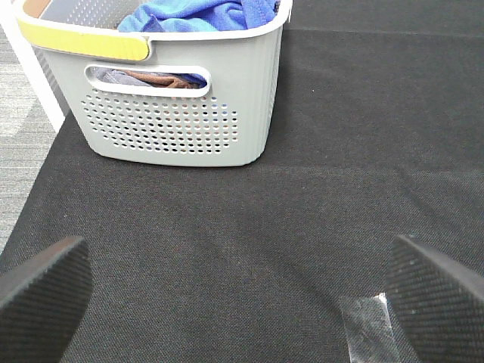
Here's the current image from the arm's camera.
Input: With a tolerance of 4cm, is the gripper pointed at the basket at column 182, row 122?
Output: no
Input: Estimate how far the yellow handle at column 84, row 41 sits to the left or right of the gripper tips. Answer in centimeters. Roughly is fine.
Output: 13cm to the left
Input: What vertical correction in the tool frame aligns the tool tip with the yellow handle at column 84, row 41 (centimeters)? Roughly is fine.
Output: 6cm up
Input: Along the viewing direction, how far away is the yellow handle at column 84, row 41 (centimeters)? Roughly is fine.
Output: around 33cm
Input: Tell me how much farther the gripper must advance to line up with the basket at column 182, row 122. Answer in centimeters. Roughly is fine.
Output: around 29cm
